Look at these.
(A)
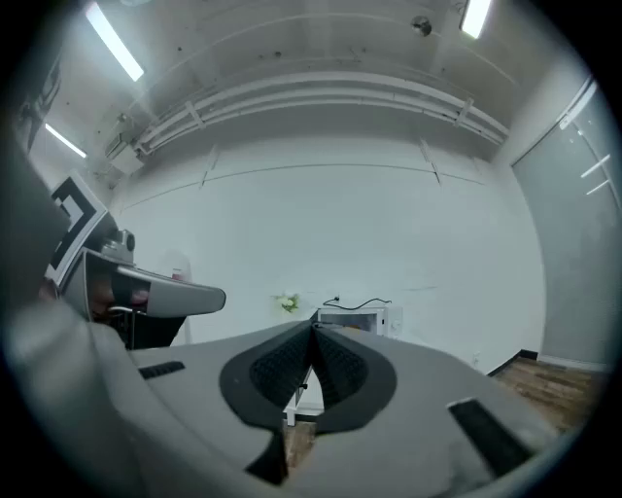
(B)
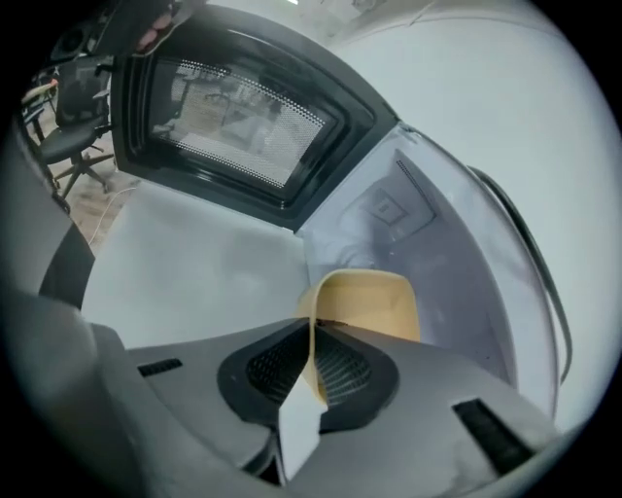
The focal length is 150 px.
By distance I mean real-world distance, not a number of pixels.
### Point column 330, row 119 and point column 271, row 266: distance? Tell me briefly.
About 0.7 feet, straight-line.

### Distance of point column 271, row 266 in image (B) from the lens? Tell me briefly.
Depth: 0.7 feet.

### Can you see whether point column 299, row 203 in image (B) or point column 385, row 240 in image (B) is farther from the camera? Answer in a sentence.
Point column 385, row 240 in image (B) is further away.

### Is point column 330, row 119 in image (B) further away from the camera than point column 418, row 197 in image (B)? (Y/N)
N

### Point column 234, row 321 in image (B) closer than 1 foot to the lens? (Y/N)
Y

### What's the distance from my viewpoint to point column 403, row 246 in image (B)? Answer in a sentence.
It's about 1.2 feet away.

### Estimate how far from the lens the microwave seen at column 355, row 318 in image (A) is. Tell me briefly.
Roughly 3.0 feet.

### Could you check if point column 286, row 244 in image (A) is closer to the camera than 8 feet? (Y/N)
Y

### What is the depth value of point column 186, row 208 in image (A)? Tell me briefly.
Maybe 4.5 feet.

